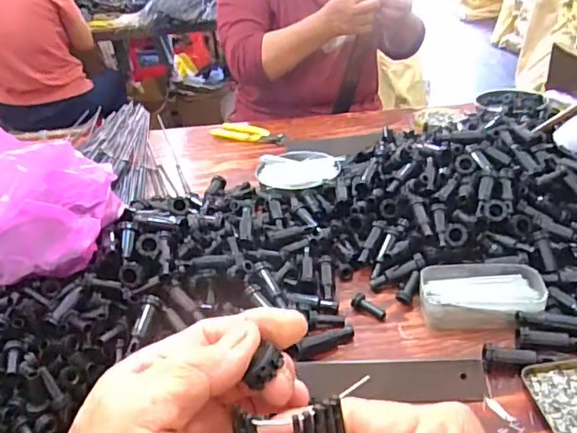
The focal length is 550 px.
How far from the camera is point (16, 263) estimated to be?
0.538 meters

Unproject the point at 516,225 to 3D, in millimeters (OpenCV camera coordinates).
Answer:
(251, 10, 603)

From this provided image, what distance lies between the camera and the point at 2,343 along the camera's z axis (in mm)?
507

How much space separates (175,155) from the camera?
1.009m

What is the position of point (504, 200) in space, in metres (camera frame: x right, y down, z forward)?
(0.251, -0.018, 0.636)

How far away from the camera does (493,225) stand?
2.052 ft

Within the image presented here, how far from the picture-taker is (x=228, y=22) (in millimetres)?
1205

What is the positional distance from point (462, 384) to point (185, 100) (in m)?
2.537

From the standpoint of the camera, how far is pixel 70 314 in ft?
1.718

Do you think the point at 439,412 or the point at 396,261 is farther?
the point at 396,261

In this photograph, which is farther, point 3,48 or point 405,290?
point 3,48

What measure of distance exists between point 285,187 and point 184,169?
0.769 ft

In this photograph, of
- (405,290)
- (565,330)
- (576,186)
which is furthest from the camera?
(576,186)

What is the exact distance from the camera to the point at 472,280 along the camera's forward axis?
0.602 meters

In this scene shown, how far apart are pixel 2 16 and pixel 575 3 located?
7.229 feet

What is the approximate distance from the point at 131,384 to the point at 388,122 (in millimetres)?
918

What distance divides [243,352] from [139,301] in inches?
13.29

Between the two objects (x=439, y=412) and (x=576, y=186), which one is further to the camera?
(x=576, y=186)

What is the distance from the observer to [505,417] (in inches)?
18.25

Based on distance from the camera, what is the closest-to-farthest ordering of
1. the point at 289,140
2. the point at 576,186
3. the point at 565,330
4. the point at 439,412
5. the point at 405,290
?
the point at 439,412 → the point at 565,330 → the point at 405,290 → the point at 576,186 → the point at 289,140

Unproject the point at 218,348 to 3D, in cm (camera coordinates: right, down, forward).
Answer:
(-2.8, 5.3, 22.0)

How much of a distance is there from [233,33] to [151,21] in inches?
40.64

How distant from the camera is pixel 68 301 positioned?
1.777 feet
